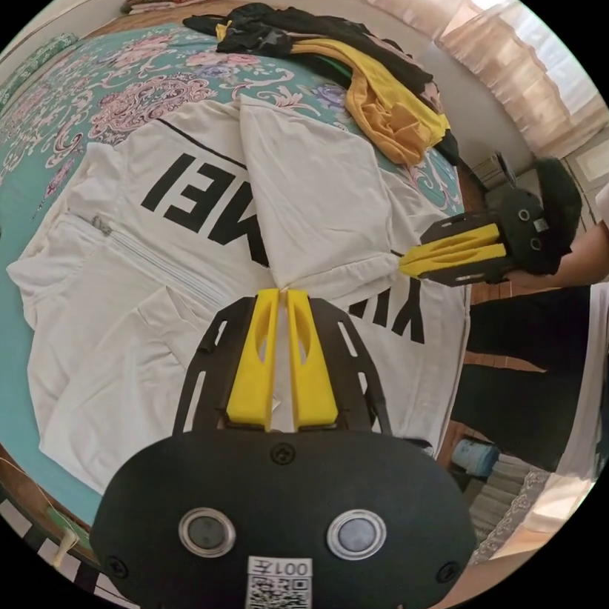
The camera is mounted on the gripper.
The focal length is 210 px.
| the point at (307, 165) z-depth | 25.4 cm |
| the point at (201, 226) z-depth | 20.7 cm |
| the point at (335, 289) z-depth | 24.1 cm |
